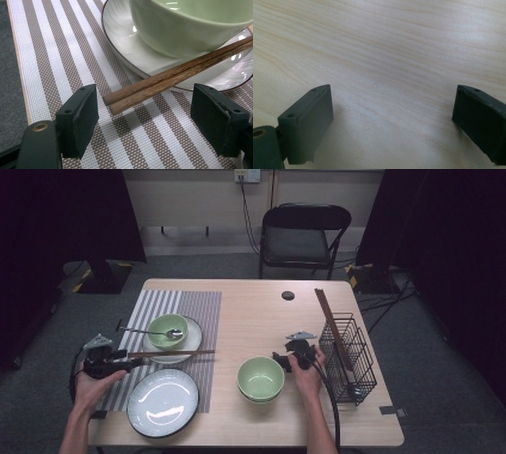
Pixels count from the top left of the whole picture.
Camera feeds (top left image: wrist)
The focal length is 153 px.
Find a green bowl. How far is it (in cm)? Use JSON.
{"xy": [192, 24], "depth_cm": 10.9}
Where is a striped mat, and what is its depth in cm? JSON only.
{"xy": [52, 53], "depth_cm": 16.3}
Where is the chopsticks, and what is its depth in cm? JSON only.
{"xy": [178, 72], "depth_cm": 12.7}
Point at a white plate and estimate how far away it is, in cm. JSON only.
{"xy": [122, 38], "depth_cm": 17.8}
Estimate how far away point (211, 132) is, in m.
0.079
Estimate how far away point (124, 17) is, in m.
0.200
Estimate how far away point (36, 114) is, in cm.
12.7
